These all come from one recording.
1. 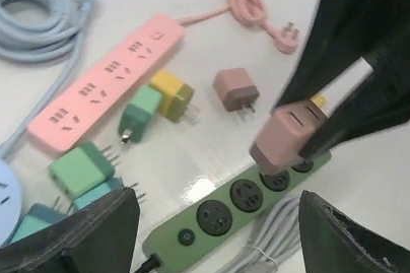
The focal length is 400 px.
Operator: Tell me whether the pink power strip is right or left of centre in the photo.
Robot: left
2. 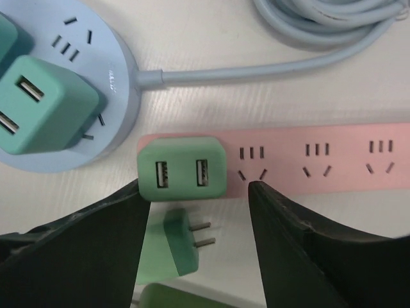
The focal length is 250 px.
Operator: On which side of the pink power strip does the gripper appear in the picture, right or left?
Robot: left
